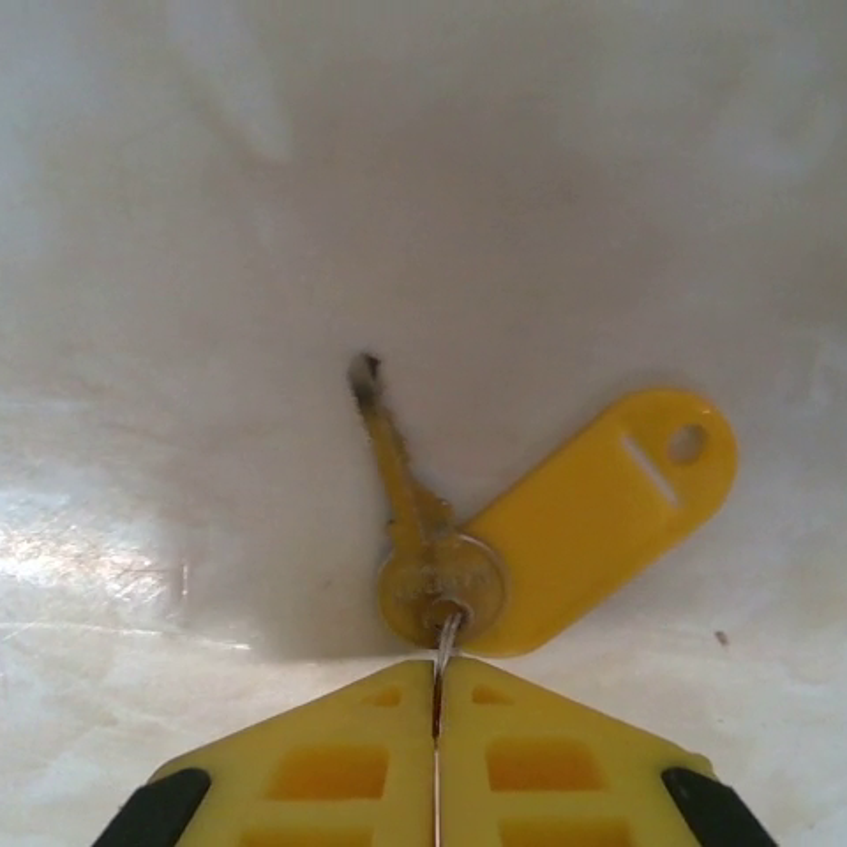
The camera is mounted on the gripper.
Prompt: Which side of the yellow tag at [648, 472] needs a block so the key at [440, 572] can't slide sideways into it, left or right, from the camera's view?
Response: left

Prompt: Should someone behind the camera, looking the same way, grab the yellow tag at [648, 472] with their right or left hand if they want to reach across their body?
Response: left

